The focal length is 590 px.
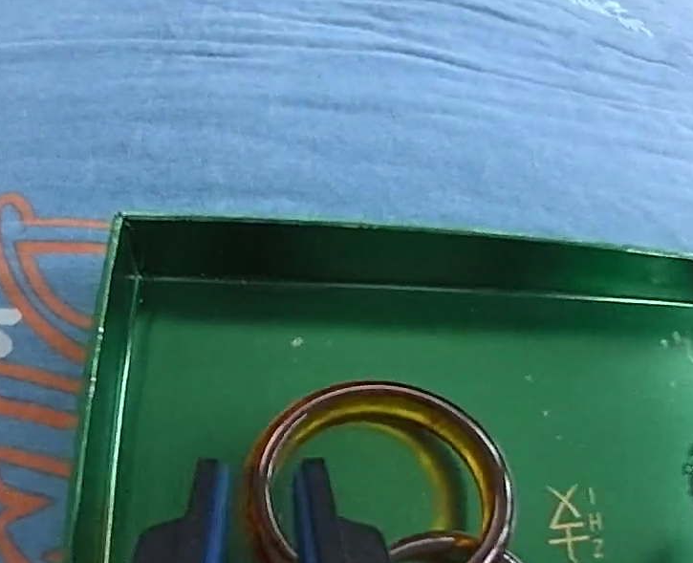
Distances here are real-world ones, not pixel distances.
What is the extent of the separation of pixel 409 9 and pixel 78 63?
0.207 metres

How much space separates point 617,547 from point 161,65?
29.3 cm

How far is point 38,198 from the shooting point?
0.214m

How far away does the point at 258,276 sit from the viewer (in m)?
0.202

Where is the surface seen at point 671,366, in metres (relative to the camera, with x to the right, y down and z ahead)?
(0.139, 0.033, 0.219)

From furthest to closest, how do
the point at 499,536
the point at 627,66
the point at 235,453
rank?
the point at 627,66 > the point at 235,453 > the point at 499,536

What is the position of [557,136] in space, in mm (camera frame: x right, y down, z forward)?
(116, -79, 299)

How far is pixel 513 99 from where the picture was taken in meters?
0.310

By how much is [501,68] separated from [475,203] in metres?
0.127

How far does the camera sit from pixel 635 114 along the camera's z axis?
1.103ft

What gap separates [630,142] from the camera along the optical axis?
0.314 m

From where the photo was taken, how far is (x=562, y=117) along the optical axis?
0.312 meters

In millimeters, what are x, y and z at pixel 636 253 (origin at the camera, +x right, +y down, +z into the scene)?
(112, -12, 206)

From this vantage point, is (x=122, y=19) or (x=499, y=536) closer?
(x=499, y=536)

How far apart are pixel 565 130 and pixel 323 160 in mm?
146

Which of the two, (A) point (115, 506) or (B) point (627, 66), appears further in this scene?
(B) point (627, 66)

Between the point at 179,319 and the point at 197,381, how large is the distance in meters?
0.023

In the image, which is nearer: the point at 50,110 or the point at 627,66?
the point at 50,110

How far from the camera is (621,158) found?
301 mm

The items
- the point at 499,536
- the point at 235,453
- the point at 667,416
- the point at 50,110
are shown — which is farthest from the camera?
the point at 50,110

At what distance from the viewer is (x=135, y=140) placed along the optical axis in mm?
240

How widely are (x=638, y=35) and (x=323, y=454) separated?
437 mm

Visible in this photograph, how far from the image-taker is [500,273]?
0.692ft
